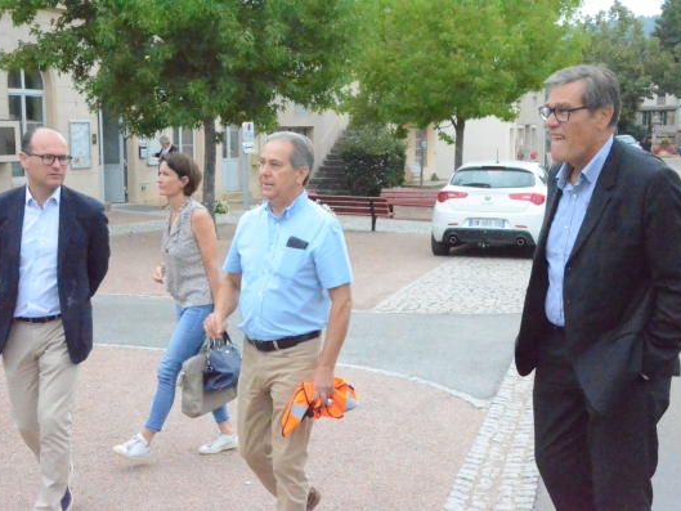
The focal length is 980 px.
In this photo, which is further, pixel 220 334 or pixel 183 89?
pixel 183 89

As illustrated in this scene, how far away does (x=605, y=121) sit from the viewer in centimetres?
330

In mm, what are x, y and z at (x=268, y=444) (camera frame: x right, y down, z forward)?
(-307, 805, 4153)

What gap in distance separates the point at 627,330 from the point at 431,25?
21.5 metres

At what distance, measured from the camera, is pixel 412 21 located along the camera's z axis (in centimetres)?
2416

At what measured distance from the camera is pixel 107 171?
24.0m

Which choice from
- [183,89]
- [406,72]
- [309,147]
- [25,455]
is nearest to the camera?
[309,147]

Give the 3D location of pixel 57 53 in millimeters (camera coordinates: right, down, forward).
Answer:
(-4524, -3228, 15560)

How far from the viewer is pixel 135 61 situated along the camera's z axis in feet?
50.3

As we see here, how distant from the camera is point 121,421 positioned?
20.3ft

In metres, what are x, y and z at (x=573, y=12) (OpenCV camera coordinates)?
(6.61, -6.90, 27.79)

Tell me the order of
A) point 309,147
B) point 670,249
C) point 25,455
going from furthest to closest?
point 25,455 > point 309,147 > point 670,249

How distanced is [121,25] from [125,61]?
57cm

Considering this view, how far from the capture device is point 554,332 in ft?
11.4

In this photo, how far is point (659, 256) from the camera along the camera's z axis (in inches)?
123

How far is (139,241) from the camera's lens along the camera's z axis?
56.3 feet

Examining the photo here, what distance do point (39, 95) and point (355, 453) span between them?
1741 centimetres

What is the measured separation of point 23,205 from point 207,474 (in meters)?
1.79

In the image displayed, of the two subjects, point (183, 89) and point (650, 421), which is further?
point (183, 89)

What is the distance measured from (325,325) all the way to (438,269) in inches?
406

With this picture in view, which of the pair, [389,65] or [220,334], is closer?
[220,334]

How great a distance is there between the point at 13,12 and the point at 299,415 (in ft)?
44.7

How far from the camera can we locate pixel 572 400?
3455 millimetres
